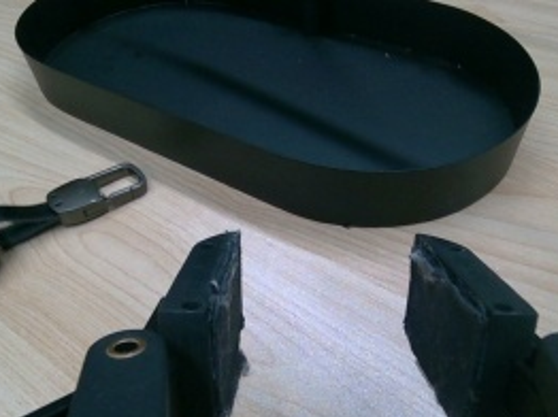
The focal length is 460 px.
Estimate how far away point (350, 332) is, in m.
0.161
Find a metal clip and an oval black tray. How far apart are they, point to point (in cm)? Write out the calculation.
Metal clip: at (77, 201), depth ≈ 19.7 cm
Oval black tray: at (348, 105), depth ≈ 24.7 cm
Gap across the image ≈ 13.5 cm
Depth gap = 24.7 - 19.7 = 5.0 cm
Total distance = √(gap across the image² + depth gap²) = √(13.5² + 5.0²) = 14.4 cm
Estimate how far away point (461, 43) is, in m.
0.255
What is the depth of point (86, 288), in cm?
17.8
